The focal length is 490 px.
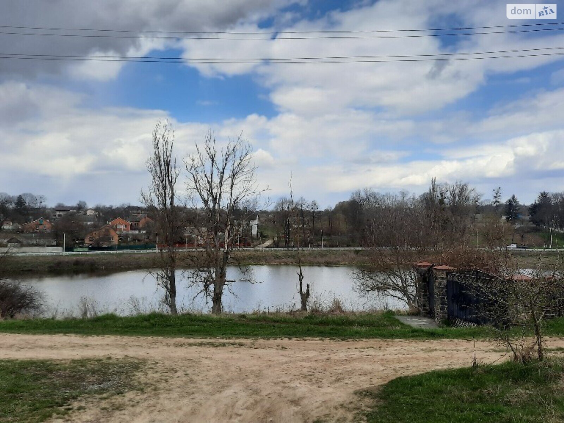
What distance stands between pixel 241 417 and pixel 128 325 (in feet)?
23.6

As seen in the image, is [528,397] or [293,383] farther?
[293,383]

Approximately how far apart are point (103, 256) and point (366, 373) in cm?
4437

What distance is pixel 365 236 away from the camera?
28.1m

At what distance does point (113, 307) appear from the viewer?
20.8 m

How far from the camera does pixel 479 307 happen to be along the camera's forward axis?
11781mm

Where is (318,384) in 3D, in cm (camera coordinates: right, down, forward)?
(55, 260, 732)

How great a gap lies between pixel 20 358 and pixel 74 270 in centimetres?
3608

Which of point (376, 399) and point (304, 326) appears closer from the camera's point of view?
point (376, 399)

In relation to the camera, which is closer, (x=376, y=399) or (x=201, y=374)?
(x=376, y=399)

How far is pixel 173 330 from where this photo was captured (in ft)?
39.7

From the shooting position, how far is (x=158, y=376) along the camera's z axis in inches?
313

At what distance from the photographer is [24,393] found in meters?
6.95

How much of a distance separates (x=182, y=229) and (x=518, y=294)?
1355 centimetres

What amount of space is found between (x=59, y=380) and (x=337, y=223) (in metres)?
61.3

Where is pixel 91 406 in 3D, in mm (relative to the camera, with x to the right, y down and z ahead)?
(-2578, 2640, 6594)

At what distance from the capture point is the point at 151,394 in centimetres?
710

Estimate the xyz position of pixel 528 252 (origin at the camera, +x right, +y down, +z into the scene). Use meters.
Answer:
(14.91, 2.47, 29.45)

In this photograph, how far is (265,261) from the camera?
45094 millimetres

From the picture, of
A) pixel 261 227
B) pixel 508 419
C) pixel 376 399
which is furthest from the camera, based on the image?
pixel 261 227

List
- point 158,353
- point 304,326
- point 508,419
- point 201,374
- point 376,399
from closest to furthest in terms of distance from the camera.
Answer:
point 508,419 < point 376,399 < point 201,374 < point 158,353 < point 304,326

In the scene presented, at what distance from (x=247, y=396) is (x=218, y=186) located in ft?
37.3

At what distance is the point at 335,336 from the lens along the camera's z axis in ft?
37.1
